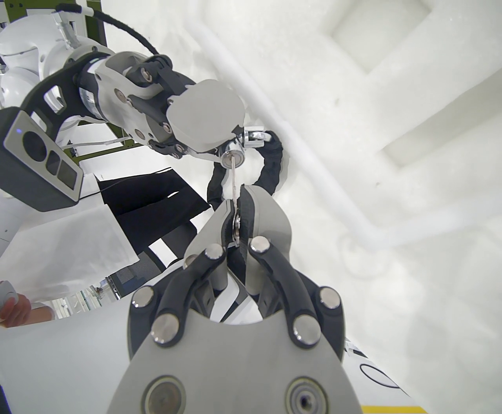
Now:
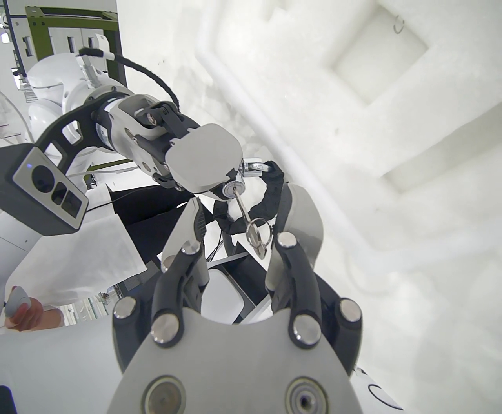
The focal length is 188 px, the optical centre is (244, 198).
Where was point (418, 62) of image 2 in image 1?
[420, 26]
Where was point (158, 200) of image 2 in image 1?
[147, 189]
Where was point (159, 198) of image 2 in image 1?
[148, 187]
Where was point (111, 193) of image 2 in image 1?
[99, 182]
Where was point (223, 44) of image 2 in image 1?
[214, 13]
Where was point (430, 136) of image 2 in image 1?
[433, 103]
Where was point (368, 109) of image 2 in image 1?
[369, 77]
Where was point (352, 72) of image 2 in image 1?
[352, 39]
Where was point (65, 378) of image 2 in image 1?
[58, 371]
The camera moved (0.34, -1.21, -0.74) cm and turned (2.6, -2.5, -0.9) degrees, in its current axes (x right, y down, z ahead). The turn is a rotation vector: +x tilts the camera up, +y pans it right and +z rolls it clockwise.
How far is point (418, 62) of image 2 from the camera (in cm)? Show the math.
Match in image 1: (420, 26)
Lens distortion: too large to triangulate
Depth ~ 9.8 cm
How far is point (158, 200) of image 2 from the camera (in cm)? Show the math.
Match in image 1: (147, 189)
Lens distortion: small
With the camera's turn undone = (147, 189) rotated by (-2.6, 2.5, 0.9) degrees = (157, 196)
Disparity in y = 196 - 200 = -4 px, too small to triangulate
Depth ~ 74.6 cm
